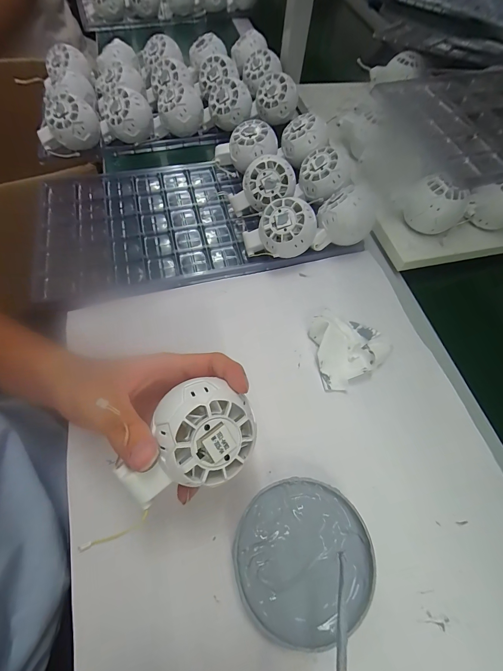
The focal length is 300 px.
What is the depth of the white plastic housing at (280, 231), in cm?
33.7
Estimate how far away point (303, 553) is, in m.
0.21
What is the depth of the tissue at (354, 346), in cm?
30.1
